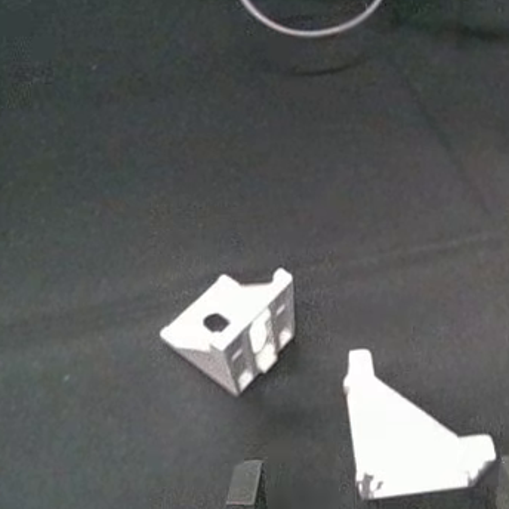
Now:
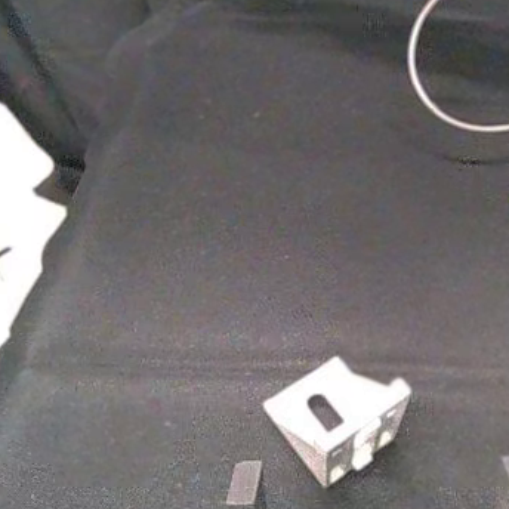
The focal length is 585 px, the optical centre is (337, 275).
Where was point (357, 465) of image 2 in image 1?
[263, 367]
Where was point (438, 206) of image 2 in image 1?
[295, 119]
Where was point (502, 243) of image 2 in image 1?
[362, 140]
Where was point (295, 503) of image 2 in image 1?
[212, 418]
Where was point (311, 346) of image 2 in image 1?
[196, 272]
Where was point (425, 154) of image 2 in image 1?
[273, 74]
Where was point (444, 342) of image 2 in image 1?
[325, 240]
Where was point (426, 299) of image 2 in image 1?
[301, 206]
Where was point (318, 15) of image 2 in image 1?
out of view
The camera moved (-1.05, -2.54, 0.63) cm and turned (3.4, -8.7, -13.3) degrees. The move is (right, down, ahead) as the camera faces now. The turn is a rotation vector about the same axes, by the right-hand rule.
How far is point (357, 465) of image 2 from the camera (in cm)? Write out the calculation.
Same point in image 1: (263, 367)
Lens distortion: small
With the camera's turn undone = (263, 367) rotated by (-3.4, 8.7, 13.3) degrees = (328, 392)
Disparity in y = 392 - 465 = -73 px
Pixels from centre = 392 - 275 = 117 px
Depth = (focal length × move down - pixels from centre × move ahead) / disparity = (585 × (-2.54) - 117 × 0.63) / (-73) = (-1485.9 - 73.71) / (-73) = -1559.61 / (-73) = 21.4 cm
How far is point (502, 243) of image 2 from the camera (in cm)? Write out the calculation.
Same point in image 1: (362, 140)
Lens distortion: small
With the camera's turn undone = (362, 140) rotated by (-3.4, 8.7, 13.3) degrees = (478, 193)
Disparity in y = 193 - 243 = -50 px
Pixels from centre = 193 - 275 = -82 px
Depth = (focal length × move down - pixels from centre × move ahead) / disparity = (585 × (-2.54) - (-82) × 0.63) / (-50) = (-1485.9 - (-51.66)) / (-50) = -1434.24 / (-50) = 28.7 cm
